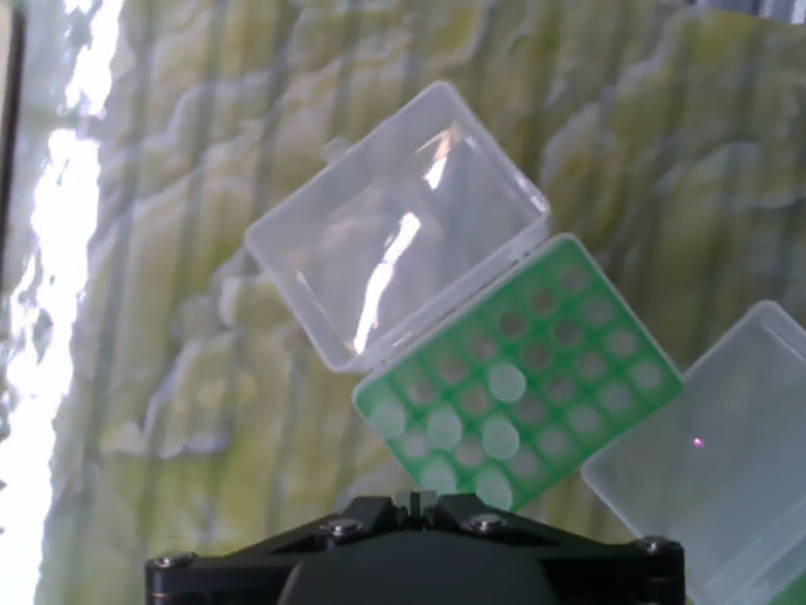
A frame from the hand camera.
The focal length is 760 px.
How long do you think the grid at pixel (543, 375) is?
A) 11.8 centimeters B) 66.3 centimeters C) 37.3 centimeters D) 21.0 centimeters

A

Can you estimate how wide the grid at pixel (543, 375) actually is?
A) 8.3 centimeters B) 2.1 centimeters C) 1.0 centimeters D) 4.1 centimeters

A

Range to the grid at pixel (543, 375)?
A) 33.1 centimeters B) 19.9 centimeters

A

